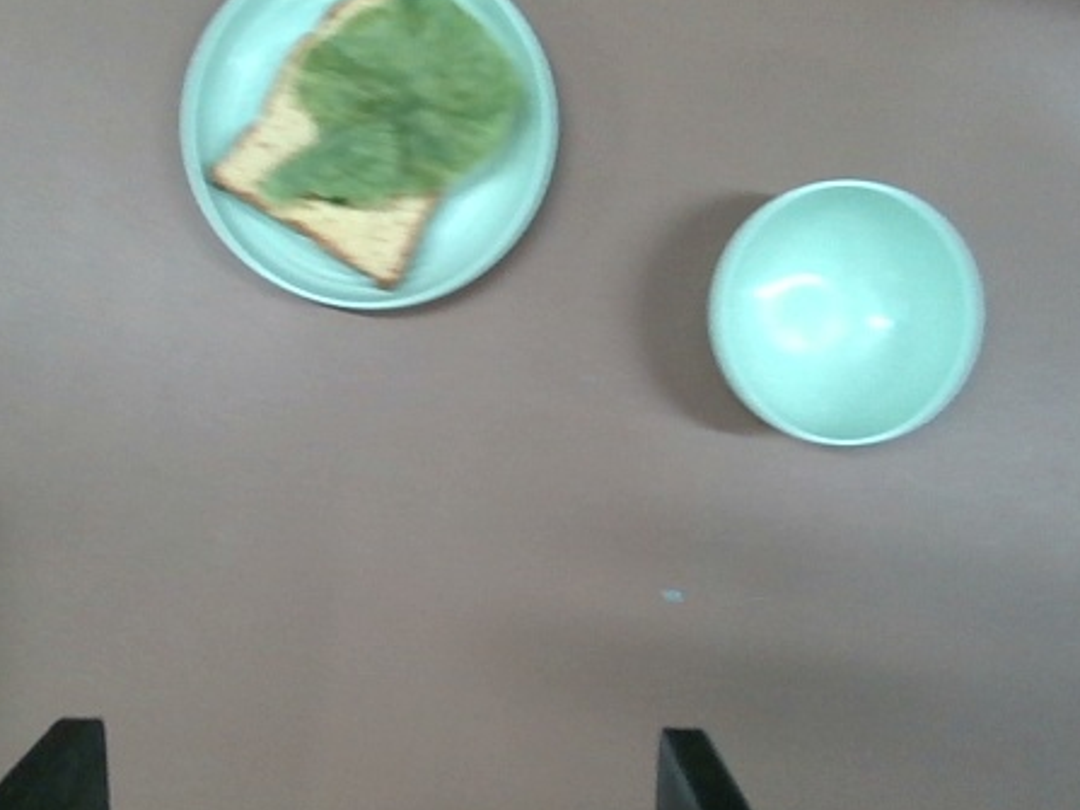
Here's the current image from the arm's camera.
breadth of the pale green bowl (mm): 138
